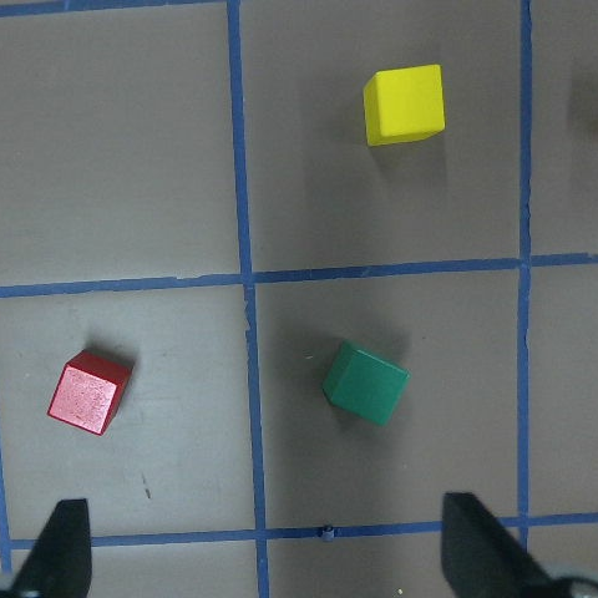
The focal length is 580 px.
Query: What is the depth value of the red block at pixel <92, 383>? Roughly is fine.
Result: 19 inches
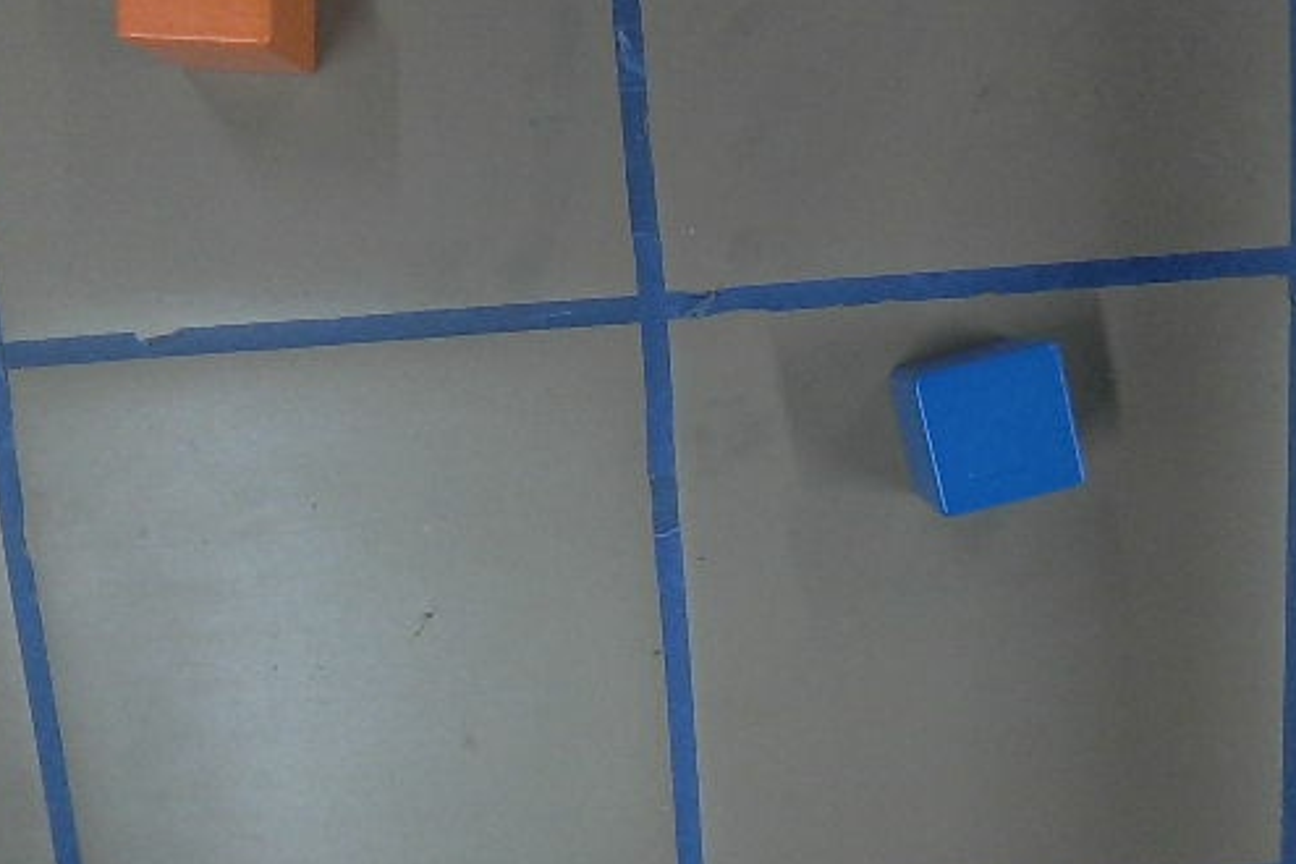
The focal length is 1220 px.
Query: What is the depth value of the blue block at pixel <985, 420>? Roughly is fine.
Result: 16 inches
